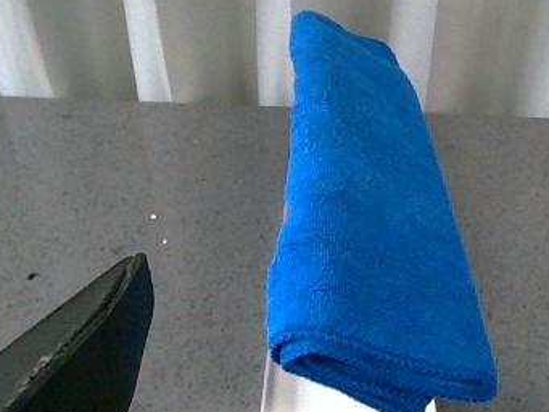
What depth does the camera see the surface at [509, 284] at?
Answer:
0.486 meters.
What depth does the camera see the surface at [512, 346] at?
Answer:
0.436 meters.
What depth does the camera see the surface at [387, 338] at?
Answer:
0.284 meters.
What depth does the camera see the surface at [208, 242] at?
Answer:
0.537 meters.
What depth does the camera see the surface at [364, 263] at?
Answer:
0.311 meters.
